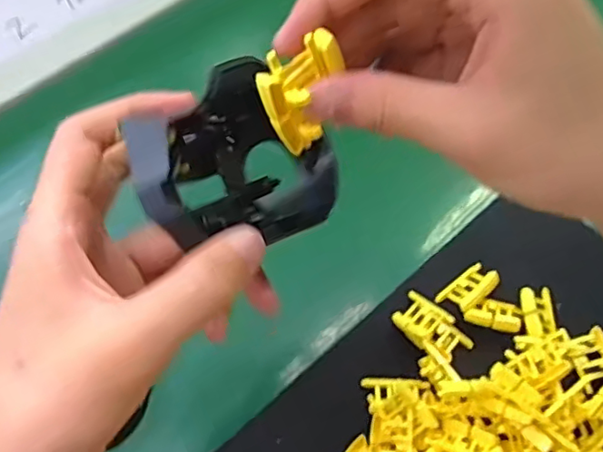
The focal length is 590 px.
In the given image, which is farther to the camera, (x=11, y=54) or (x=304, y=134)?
(x=11, y=54)

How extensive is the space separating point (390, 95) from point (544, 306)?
0.912ft

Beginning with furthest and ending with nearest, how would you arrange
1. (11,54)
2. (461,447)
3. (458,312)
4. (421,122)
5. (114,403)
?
(11,54)
(458,312)
(461,447)
(421,122)
(114,403)

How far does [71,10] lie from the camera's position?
651 millimetres

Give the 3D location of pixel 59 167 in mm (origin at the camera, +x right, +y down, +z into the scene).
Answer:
(-86, -21, 211)

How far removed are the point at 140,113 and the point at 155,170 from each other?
0.046 m

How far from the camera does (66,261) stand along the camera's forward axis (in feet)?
0.650

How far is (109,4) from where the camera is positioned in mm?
661

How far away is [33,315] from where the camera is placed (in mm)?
197

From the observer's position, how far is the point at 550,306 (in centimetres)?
42.1

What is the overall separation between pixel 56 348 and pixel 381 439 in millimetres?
233

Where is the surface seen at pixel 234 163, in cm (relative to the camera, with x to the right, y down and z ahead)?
(-3.0, -2.8, 26.9)

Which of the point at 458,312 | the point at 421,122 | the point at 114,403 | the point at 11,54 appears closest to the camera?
the point at 114,403

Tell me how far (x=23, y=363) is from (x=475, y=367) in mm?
306

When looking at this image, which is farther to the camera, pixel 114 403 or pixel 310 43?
pixel 310 43

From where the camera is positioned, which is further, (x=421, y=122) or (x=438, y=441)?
(x=438, y=441)

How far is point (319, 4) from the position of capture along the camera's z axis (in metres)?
0.203

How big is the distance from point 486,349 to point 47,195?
309mm

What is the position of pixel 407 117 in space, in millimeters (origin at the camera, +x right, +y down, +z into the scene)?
(36, -37, 205)

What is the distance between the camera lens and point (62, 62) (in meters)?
0.605

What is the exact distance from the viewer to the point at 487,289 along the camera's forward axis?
419 millimetres

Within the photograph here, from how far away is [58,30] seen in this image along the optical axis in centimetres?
63.3

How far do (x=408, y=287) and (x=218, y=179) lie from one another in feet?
0.728
